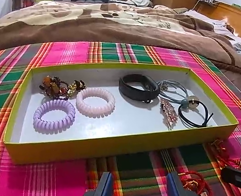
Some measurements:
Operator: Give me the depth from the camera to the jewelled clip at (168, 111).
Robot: 24.0 cm
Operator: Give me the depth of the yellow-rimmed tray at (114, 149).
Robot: 16.6 cm
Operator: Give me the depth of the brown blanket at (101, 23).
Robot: 86.6 cm
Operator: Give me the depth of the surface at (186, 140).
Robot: 18.6 cm
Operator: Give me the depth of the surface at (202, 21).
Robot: 130.7 cm
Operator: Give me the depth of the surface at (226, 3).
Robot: 157.6 cm
